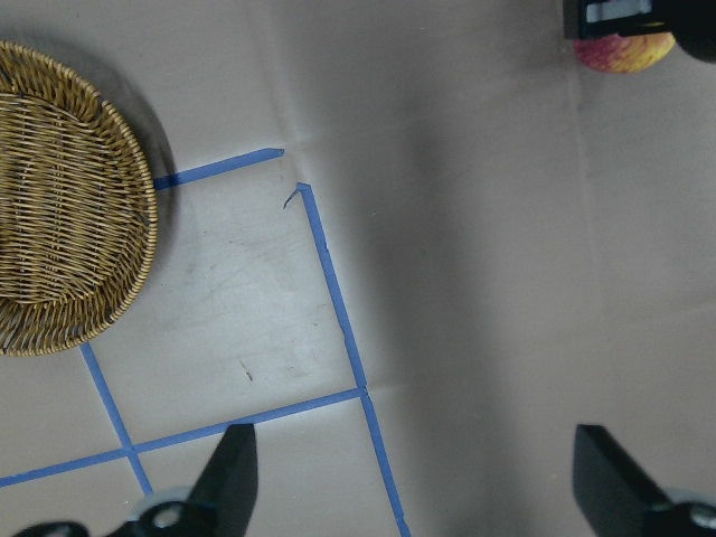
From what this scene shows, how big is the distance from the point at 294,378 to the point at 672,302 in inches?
14.51

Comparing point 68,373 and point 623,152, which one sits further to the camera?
point 68,373

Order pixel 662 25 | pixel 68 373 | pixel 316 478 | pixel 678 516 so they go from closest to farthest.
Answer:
pixel 678 516, pixel 662 25, pixel 68 373, pixel 316 478

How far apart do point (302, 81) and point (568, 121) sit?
0.227 m

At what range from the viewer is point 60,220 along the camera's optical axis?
0.447 metres

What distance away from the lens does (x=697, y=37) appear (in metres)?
0.249

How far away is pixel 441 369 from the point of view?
505 mm

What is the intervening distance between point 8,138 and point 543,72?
444mm

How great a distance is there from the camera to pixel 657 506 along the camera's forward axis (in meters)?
0.100

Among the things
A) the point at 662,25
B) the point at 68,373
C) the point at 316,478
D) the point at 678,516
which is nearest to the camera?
the point at 678,516

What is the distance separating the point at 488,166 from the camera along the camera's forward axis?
453 millimetres

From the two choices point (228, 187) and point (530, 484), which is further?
point (530, 484)

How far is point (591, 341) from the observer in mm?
504

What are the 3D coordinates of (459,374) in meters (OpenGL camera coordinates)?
(0.089, -0.103, -0.507)

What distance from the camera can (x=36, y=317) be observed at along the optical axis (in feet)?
1.516

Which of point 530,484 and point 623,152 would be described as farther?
point 530,484

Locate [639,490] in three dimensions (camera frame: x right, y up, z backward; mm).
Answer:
(55, -45, -105)

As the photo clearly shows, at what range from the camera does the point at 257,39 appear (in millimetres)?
418

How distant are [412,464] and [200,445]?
0.699 ft

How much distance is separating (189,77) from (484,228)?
28.1 centimetres

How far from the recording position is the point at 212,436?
0.516 meters

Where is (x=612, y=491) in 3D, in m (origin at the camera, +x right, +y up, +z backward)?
(0.053, -0.049, -0.113)

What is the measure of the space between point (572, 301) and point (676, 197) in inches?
5.11
